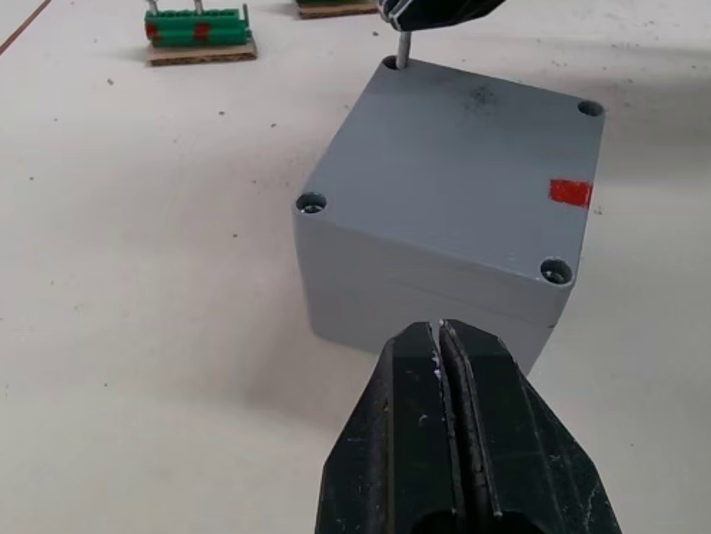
Query: Work out how far the small screw at 405,50 is from the camera's viewpoint. [mm]
Result: Approximately 174 millimeters.
Query: If I'm looking through this camera, how far away is the lid at 462,168, in mm?
Result: Approximately 149 millimeters.
Query: Is the surface at 610,52 nearer to the point the photo was taken from than the surface at 263,236? Return a boolean.
Result: False
